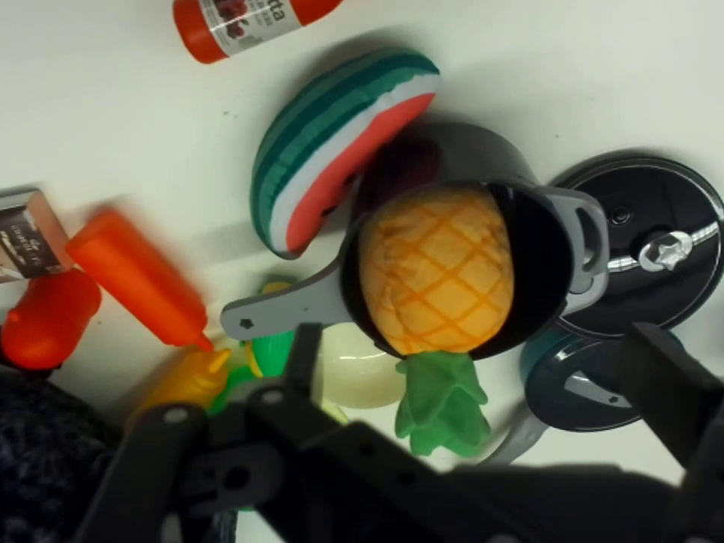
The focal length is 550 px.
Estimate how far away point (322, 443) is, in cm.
9.4
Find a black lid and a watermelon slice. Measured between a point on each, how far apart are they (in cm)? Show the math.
Black lid: at (654, 241), depth: about 32.1 cm
Watermelon slice: at (336, 151), depth: about 26.7 cm
Gap in the image plane: about 18.6 cm
Depth gap = 32.1 - 26.7 = 5.4 cm
Total distance = sqrt(gap in the image plane^2 + depth gap^2) = sqrt(18.6^2 + 5.4^2) = 19.4 cm
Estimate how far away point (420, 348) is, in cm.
29.2
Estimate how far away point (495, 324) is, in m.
0.278
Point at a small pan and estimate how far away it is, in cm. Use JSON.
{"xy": [582, 392], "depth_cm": 40.2}
